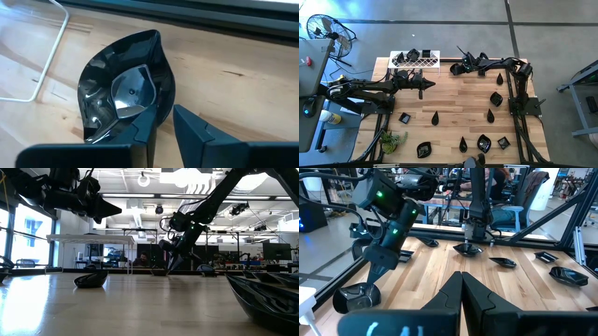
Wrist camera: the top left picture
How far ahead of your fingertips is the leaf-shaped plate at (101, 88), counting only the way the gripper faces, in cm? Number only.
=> 1.9
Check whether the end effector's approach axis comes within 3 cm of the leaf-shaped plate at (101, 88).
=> no
